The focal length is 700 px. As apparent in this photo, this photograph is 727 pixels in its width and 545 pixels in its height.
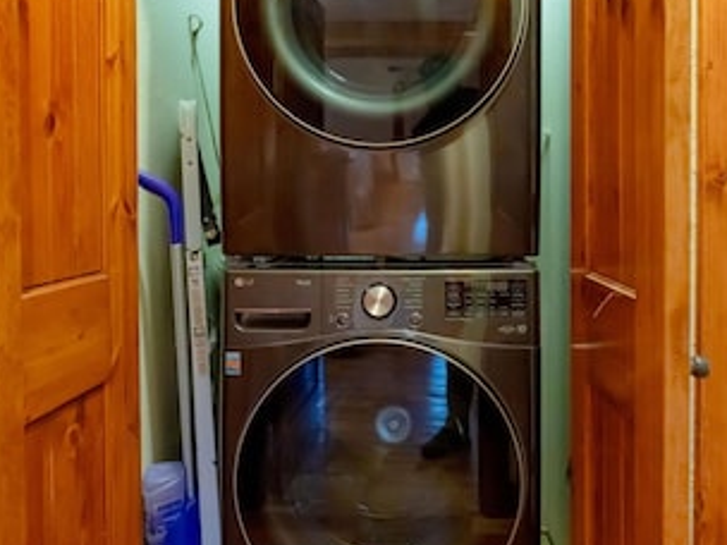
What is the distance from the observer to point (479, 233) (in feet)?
4.89

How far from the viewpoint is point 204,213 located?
1.80m

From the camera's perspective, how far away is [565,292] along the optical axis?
6.06ft

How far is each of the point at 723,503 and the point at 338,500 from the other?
2.55 feet

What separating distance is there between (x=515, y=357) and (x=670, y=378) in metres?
0.64

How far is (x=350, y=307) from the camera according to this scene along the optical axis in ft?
4.87

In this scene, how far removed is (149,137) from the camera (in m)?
1.87

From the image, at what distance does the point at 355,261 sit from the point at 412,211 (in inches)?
6.6

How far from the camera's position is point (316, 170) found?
1.52 m

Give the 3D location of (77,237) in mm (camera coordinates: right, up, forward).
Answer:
(-449, 60, 1153)

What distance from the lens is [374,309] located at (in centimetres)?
148

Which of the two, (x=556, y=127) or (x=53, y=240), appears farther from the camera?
(x=556, y=127)

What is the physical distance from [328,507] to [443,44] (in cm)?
104

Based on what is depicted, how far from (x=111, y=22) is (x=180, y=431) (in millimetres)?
1084

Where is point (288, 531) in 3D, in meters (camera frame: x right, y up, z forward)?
(-0.15, -0.55, 1.57)

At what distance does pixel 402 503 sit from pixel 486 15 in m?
1.07

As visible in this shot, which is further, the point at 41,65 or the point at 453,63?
the point at 453,63

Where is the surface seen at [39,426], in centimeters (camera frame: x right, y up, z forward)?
(-46, -21, 107)

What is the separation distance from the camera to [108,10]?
1225mm

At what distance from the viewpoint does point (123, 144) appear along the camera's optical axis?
4.28 ft

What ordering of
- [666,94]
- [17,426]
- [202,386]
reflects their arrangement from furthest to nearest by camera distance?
[202,386] → [17,426] → [666,94]

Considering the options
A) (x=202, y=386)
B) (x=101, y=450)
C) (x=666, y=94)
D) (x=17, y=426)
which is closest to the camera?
(x=666, y=94)

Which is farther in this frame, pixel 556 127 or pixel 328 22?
pixel 556 127
